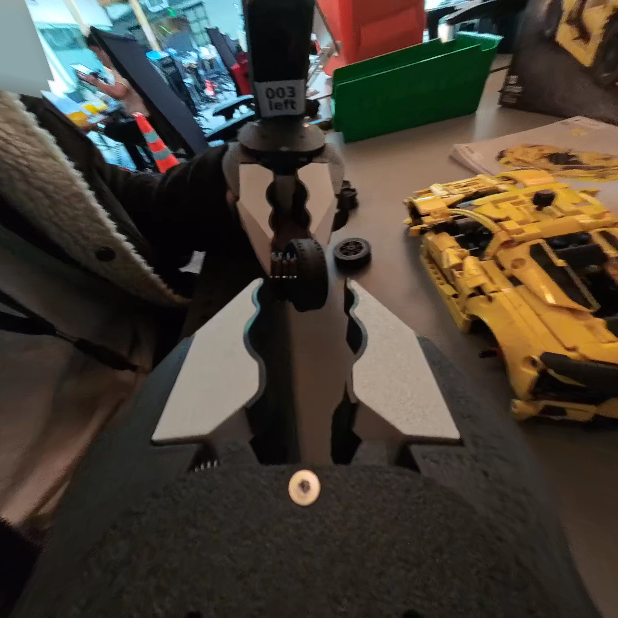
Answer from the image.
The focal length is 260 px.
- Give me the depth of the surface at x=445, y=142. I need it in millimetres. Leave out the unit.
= 455
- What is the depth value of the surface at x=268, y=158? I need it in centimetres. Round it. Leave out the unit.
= 21
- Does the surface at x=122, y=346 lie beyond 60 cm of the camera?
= no
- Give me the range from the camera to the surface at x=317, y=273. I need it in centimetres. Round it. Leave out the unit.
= 14
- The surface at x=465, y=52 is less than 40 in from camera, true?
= yes
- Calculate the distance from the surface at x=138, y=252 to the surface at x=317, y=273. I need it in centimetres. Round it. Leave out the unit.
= 24
